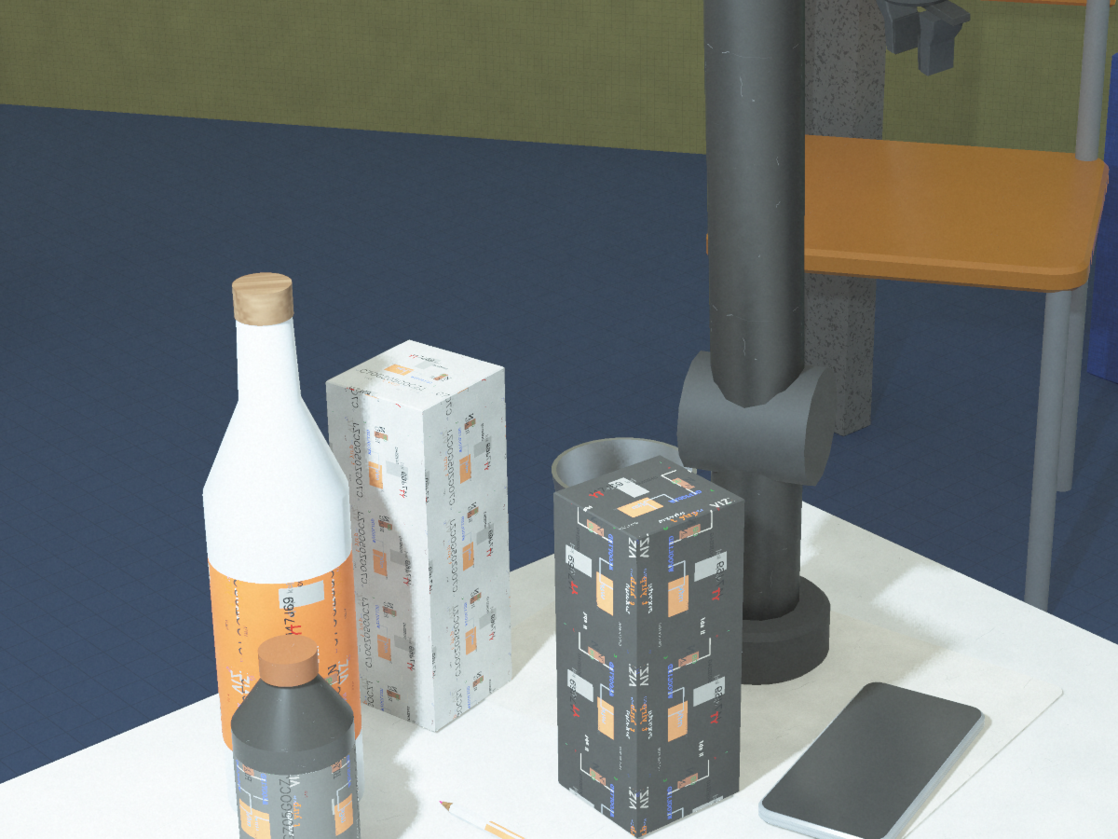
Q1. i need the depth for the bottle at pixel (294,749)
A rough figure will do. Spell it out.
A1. one hundred twenty-five centimetres

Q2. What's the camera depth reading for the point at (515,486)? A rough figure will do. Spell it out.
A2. three hundred thirty-seven centimetres

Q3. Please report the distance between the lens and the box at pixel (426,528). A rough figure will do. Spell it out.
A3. one hundred thirty-nine centimetres

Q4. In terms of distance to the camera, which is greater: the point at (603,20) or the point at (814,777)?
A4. the point at (603,20)

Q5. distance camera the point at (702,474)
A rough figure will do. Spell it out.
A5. three hundred forty centimetres

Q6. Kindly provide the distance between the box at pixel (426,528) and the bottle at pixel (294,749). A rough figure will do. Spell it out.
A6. eighteen centimetres

